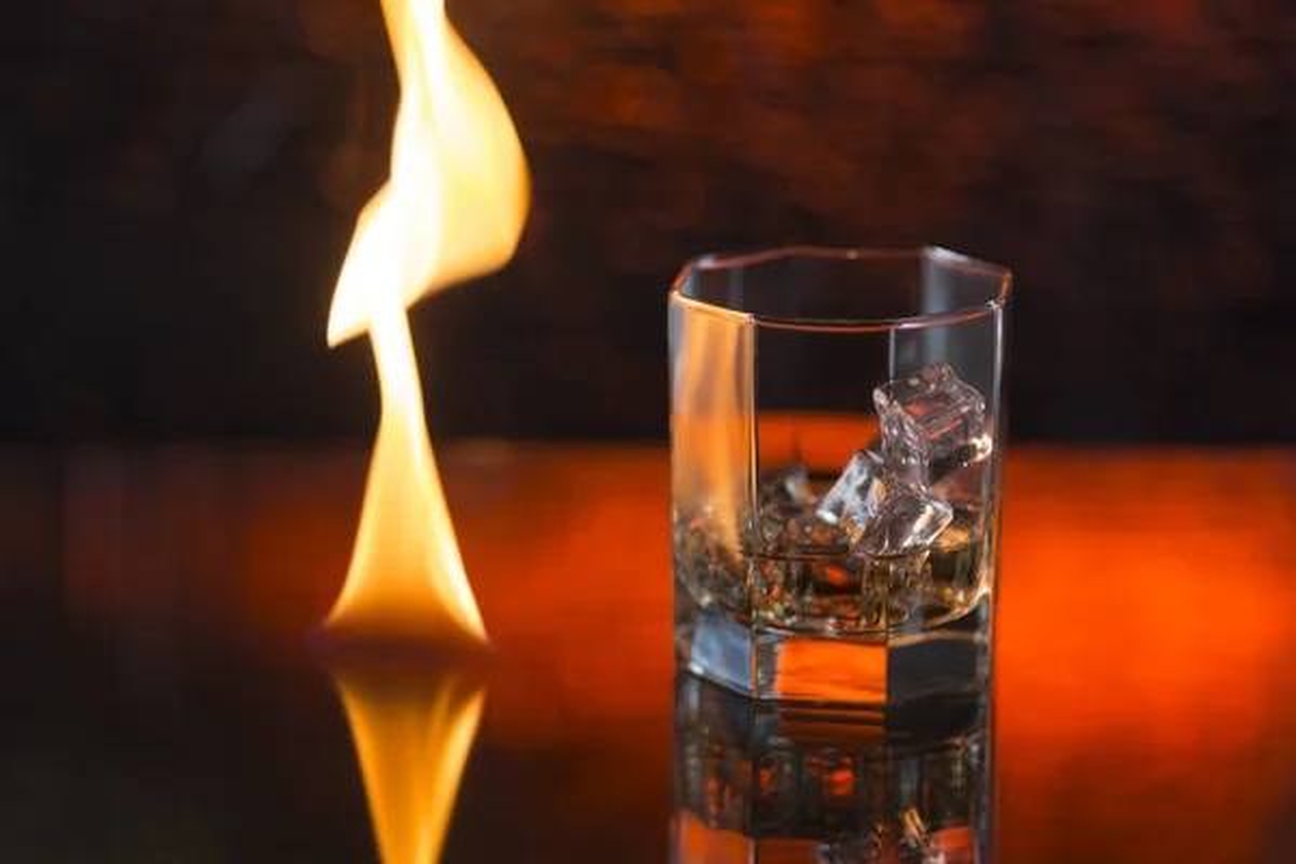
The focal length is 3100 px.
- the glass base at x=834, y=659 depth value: 70.6 centimetres
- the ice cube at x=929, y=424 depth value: 70.3 centimetres
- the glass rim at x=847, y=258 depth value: 77.1 centimetres
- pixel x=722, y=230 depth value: 94.8 centimetres
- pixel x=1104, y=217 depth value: 94.7 centimetres
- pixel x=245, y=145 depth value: 95.0 centimetres
